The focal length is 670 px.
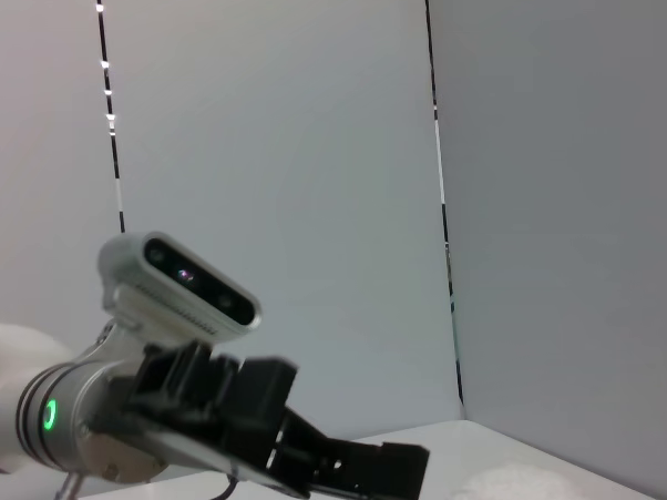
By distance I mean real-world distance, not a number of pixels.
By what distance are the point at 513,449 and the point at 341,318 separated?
0.25 m

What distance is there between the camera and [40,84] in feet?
2.45

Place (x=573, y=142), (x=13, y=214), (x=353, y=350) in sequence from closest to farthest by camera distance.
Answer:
(x=573, y=142) < (x=13, y=214) < (x=353, y=350)

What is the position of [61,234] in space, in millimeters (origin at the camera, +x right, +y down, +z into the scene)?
(-302, -17, 756)

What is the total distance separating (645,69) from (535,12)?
0.16 metres

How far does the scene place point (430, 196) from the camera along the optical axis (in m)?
0.88

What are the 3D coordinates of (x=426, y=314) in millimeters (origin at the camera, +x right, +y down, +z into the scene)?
(122, 85, 882)

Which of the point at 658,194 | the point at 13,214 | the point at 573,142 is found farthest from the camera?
the point at 13,214

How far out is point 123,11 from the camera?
2.532 ft

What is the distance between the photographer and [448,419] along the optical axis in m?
0.89

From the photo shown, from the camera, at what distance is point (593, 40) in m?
0.61

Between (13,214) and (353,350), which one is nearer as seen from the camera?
(13,214)

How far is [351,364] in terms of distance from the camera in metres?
0.85

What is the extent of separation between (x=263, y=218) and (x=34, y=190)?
253mm

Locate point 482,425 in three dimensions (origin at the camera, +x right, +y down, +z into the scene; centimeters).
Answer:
(19.1, 22.4, 85.8)

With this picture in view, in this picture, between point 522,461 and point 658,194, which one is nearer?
point 658,194

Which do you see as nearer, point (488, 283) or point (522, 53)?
point (522, 53)

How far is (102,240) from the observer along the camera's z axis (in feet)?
2.52

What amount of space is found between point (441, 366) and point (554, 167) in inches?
12.90

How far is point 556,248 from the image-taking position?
688mm

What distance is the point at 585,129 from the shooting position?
632 mm

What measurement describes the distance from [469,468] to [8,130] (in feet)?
2.01

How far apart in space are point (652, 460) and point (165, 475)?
1.685 ft
